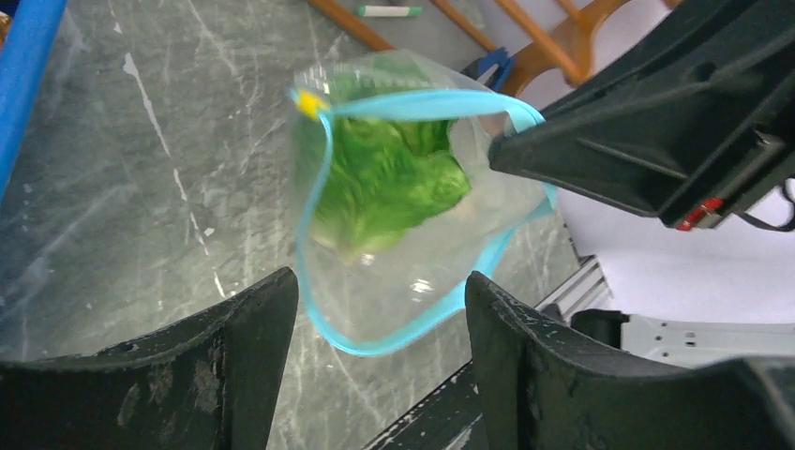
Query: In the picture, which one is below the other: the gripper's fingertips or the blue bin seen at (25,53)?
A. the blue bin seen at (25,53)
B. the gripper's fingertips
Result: B
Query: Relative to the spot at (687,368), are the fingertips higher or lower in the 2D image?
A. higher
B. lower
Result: A
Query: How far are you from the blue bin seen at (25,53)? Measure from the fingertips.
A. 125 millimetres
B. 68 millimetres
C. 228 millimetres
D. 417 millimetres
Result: C
